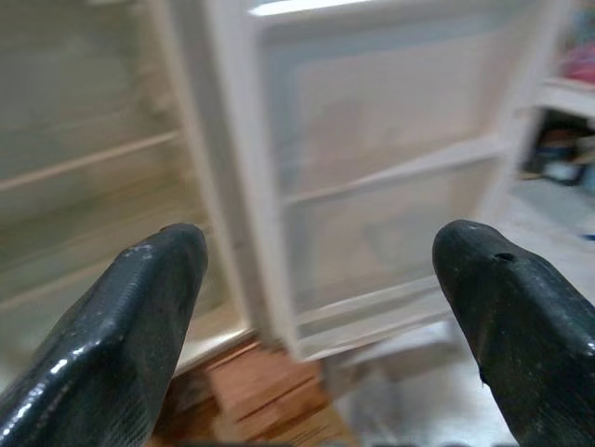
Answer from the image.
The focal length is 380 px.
What is the distance between the camera and point (154, 257)? Give it in mm.
74 millimeters

What is the distance between the camera and point (571, 318)? Give it in mm.
60 millimeters

What is the distance between the camera and point (334, 263)? Give it in mm.
533 millimeters

What is the distance between the camera and point (476, 319)? Give it in mm.
83 millimeters

What is the distance between the camera and point (492, 182)? Give it in mm.
511 millimeters

What is the distance between the camera and point (322, 194)? Give it in mm.
457 millimeters

Can you tell how far point (482, 260) is from the camera? Give it in mm.
80 millimeters

So how far is point (482, 260) from point (492, 182)? Give it in mm.
488 millimeters

